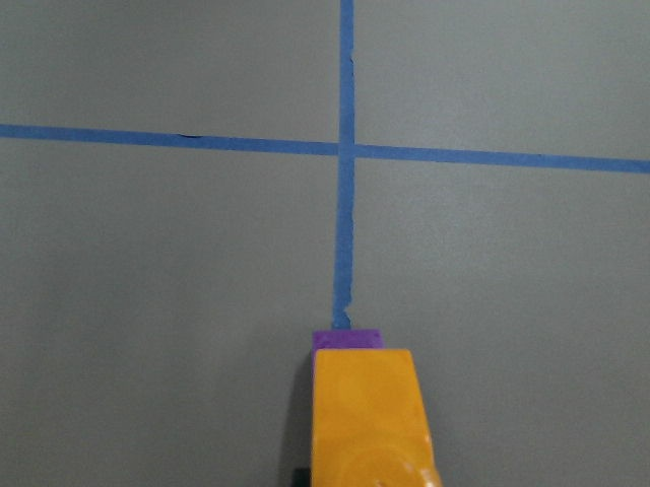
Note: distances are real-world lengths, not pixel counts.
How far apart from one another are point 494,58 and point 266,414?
0.923ft

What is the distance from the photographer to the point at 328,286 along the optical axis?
0.803 feet

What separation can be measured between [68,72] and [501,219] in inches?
11.46

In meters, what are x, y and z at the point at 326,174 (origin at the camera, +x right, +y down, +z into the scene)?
(0.000, -0.041, 0.279)

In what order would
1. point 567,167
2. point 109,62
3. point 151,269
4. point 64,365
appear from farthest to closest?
1. point 109,62
2. point 567,167
3. point 151,269
4. point 64,365

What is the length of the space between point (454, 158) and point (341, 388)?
0.588 ft

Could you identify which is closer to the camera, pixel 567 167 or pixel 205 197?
pixel 205 197

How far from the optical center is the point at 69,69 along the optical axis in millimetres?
311

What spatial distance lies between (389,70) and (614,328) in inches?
8.26

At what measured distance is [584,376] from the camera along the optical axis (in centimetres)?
22.8

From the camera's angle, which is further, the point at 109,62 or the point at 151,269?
the point at 109,62

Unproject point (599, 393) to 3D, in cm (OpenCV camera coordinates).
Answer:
(13.1, 7.3, 22.5)

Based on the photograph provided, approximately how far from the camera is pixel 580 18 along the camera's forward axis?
14.09 inches

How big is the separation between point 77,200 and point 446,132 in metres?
0.22

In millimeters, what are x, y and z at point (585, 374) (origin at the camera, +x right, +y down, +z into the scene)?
(126, 65, 229)

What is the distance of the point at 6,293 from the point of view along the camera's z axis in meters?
0.24

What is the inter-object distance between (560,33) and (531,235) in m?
0.18

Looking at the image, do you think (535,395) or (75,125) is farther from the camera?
(75,125)

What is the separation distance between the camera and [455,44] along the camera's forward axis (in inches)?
13.29

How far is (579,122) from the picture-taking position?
307 millimetres

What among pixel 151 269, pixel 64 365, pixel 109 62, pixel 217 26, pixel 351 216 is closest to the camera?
pixel 64 365

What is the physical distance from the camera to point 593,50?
34.2cm

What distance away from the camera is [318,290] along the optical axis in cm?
24.4
